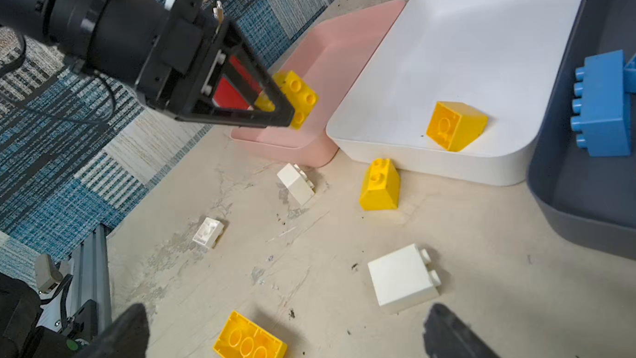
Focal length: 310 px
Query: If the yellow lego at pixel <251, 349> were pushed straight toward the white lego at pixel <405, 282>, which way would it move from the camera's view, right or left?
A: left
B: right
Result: B: right
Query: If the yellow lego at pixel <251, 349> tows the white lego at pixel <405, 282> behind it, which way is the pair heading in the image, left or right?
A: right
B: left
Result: B: left
